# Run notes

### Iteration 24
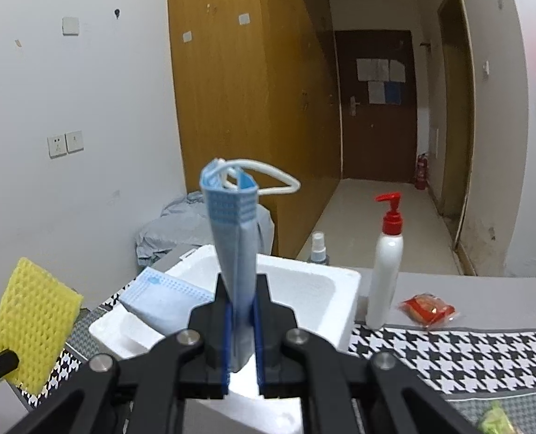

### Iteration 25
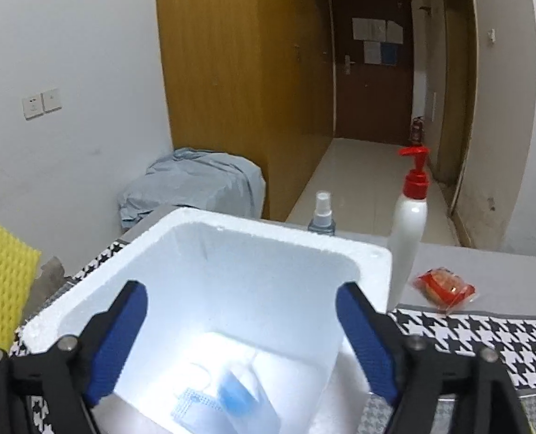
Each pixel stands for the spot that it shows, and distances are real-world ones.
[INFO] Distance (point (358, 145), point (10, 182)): 3.59m
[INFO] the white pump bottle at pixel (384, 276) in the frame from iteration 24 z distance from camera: 0.35m
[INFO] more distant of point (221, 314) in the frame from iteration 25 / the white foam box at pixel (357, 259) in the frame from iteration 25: point (221, 314) in the frame from iteration 25
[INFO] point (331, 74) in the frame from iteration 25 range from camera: 3.14m
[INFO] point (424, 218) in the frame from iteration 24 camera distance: 2.52m
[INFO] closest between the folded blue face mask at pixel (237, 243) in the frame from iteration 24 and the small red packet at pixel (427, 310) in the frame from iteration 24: the folded blue face mask
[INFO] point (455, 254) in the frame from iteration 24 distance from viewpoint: 1.87m
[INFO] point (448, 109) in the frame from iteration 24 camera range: 2.14m
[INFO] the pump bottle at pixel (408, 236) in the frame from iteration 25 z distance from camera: 0.28m
